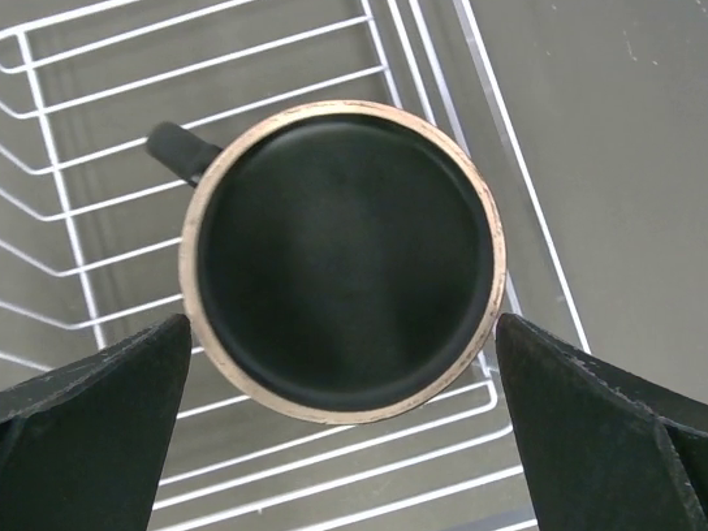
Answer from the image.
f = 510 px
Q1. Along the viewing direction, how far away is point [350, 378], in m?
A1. 0.158

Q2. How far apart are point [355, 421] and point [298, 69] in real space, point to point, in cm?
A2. 21.8

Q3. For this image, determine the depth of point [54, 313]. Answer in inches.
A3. 11.6

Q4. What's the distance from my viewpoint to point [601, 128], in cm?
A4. 29.2

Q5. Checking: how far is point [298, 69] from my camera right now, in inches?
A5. 11.7

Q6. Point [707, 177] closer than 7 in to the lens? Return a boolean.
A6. false

